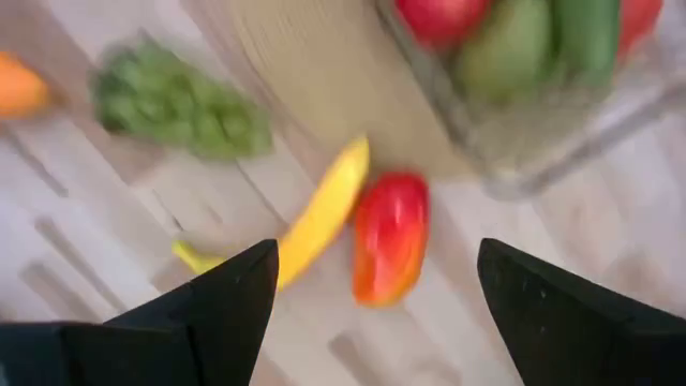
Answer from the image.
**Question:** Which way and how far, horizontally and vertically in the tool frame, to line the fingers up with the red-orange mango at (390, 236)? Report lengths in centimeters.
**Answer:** right: 2.5 cm / down: 7.3 cm

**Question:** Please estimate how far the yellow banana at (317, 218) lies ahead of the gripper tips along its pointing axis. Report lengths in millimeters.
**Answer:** 171 mm

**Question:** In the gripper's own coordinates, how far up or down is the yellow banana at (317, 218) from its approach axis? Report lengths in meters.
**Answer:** down: 0.066 m

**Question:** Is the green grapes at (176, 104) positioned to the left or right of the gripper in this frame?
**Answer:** left

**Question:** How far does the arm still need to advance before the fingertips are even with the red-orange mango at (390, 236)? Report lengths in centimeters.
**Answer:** 15.3 cm

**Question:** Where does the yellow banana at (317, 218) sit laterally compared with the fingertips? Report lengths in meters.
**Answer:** left: 0.035 m

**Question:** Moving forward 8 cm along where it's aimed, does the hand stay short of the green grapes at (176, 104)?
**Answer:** yes

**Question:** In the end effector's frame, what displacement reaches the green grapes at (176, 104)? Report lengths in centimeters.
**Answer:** left: 14.3 cm / up: 2.6 cm / forward: 18.1 cm

